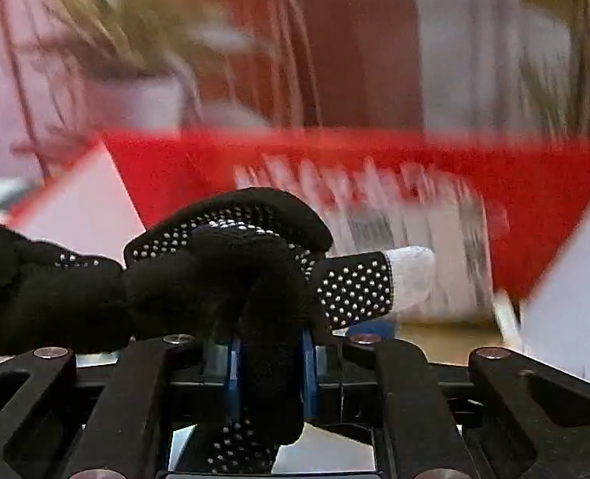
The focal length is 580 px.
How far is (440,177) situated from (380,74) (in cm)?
27.8

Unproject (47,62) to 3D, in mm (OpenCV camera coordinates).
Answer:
(-302, -211, 651)

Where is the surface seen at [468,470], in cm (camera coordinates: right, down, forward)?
(2.0, 2.7, 6.2)

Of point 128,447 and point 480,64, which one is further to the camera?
point 480,64

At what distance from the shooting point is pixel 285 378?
0.403ft

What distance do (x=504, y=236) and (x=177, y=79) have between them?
0.424 m

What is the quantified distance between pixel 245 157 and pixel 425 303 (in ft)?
0.430

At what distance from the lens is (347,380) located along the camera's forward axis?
0.093 m

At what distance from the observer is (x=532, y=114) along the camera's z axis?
502 millimetres

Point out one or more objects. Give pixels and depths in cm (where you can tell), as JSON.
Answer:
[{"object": "box", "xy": [575, 191], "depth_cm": 26.7}, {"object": "glove", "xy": [237, 262]}]

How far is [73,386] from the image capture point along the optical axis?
0.084 meters

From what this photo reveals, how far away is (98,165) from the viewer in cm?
34.2

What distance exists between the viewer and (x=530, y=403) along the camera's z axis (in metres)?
0.074

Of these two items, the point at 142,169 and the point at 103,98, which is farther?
the point at 103,98

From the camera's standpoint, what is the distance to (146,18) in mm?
570

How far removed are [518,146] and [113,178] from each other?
0.236 m

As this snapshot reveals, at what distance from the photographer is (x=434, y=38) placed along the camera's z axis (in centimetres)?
49.5

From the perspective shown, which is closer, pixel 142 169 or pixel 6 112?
pixel 142 169
